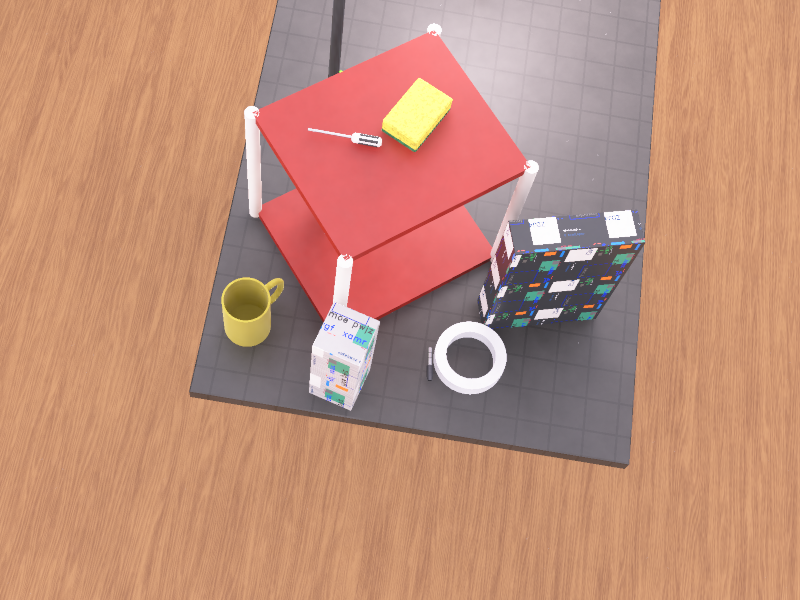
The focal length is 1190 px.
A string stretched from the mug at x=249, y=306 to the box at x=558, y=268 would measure 1.6ft.
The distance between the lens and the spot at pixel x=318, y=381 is 5.7ft.
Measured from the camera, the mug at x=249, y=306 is 6.0ft away.
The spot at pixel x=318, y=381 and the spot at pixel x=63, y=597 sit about 3.6ft from each other.
